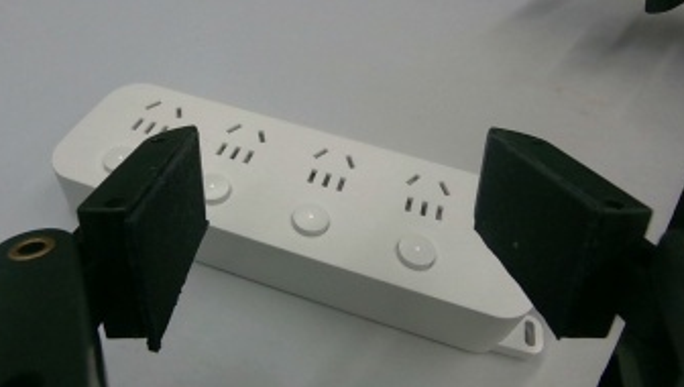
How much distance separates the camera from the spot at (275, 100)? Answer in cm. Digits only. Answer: 26.8
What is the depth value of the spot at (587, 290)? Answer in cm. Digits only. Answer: 8.2
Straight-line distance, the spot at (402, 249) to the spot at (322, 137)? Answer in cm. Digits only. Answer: 6.7
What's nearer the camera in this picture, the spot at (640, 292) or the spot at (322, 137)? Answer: spot at (640, 292)
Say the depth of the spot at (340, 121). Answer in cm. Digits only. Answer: 26.3
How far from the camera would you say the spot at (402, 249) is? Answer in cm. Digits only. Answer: 17.0
